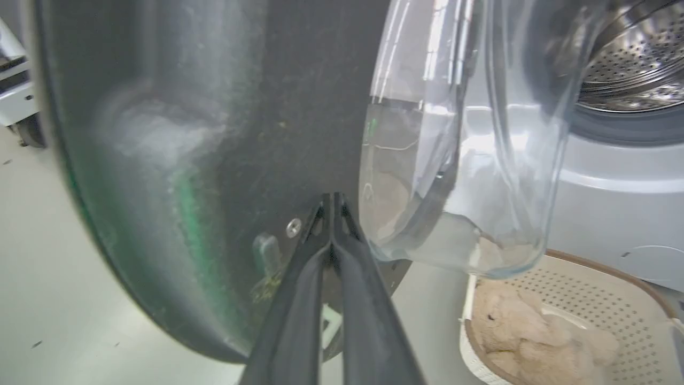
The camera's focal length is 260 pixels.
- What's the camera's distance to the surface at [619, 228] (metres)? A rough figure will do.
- Its depth is about 0.46m.
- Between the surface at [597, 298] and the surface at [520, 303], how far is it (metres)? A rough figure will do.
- 0.17m
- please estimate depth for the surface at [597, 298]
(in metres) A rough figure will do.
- It's roughly 0.44m from the lens.
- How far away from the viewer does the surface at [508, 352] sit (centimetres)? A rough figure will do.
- 41cm.
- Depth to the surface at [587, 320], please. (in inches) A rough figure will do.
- Its depth is about 18in.
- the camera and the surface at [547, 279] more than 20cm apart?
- yes
